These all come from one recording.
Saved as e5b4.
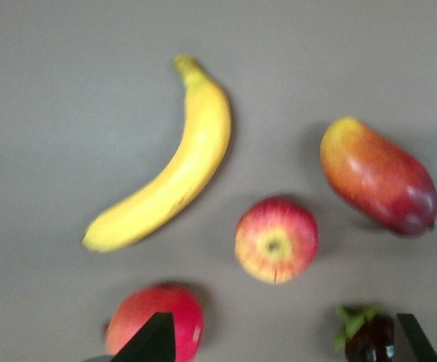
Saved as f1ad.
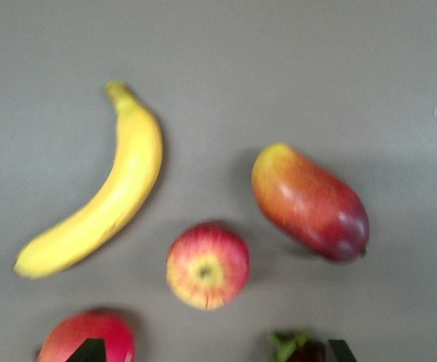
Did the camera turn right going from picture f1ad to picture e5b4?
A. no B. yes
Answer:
A
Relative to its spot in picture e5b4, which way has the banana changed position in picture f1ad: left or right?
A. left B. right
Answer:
A
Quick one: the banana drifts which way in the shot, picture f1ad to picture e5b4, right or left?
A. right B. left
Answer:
A
